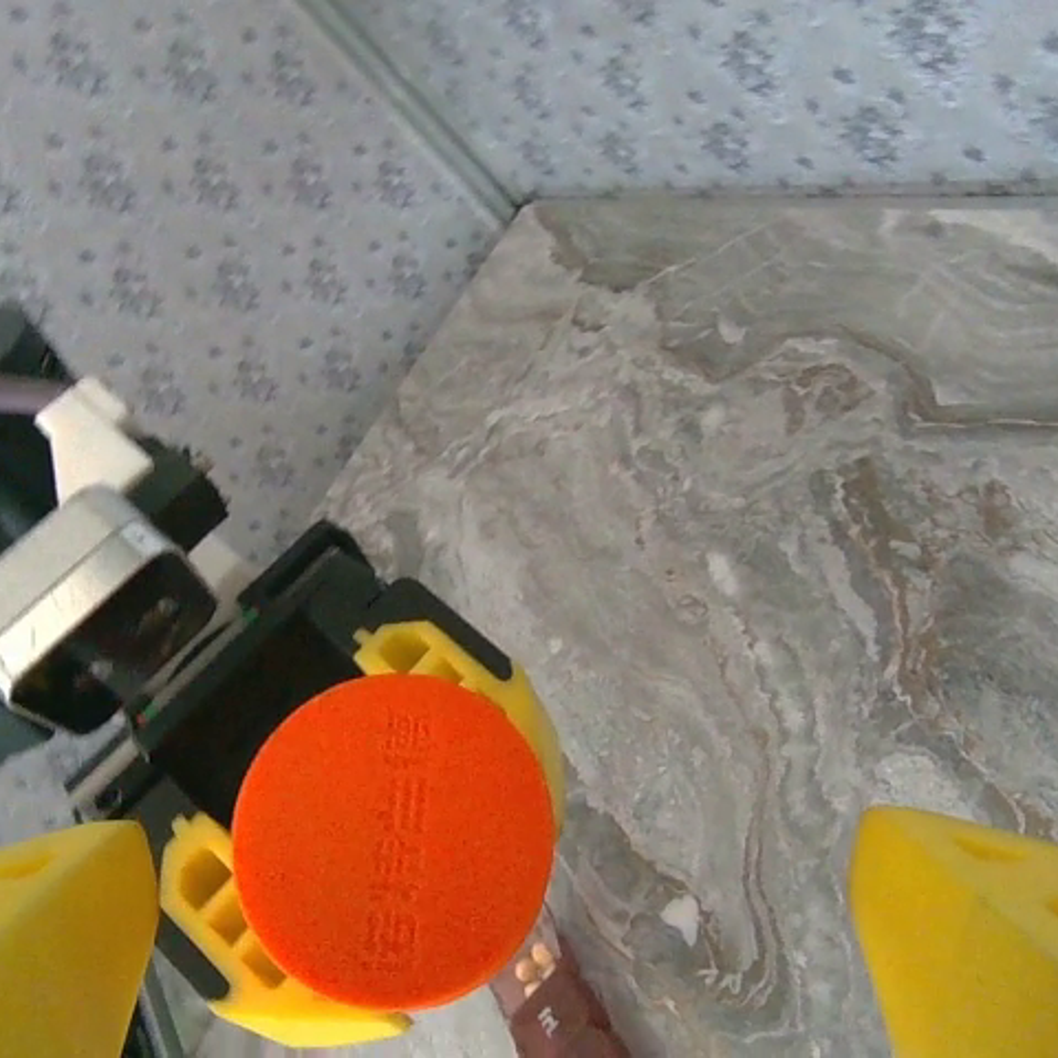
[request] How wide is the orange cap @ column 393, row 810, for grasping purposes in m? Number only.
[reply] 0.048
